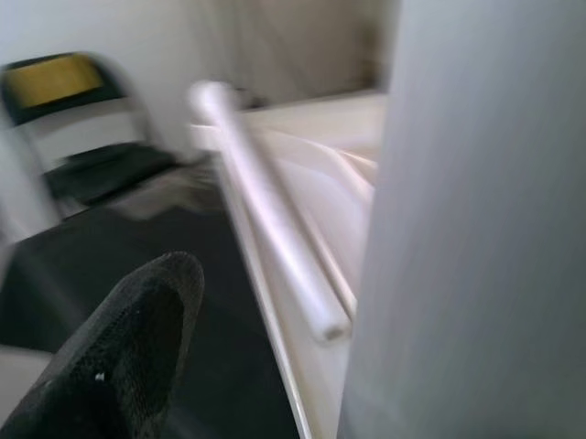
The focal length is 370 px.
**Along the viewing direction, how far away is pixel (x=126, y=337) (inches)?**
about 2.5 inches

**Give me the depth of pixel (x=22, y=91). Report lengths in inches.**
about 32.6 inches

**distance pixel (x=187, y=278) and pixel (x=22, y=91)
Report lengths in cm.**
about 98.5 centimetres

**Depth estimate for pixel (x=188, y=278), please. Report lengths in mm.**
about 89 millimetres

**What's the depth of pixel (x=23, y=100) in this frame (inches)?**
about 32.9 inches

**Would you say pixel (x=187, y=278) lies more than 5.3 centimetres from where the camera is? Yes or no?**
yes

